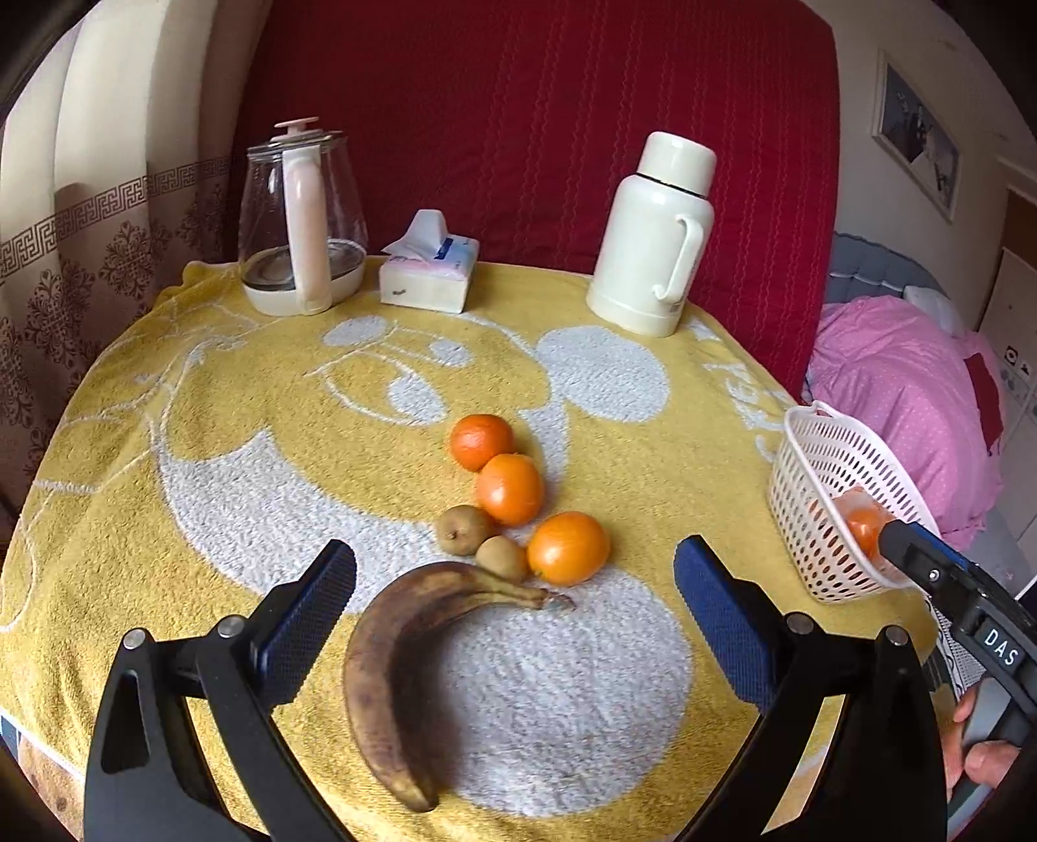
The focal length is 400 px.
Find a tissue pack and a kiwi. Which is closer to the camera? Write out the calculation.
Tissue pack: at (426, 273), depth ≈ 37.7 cm
Kiwi: at (462, 527), depth ≈ 19.5 cm
Depths: 19.5 < 37.7
Closer to the camera: kiwi
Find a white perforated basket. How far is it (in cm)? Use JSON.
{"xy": [829, 454], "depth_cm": 27.8}
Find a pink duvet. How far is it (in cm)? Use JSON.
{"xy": [855, 375], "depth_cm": 92.8}
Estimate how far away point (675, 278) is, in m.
0.378
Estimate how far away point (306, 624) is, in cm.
7.6
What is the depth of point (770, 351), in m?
1.014
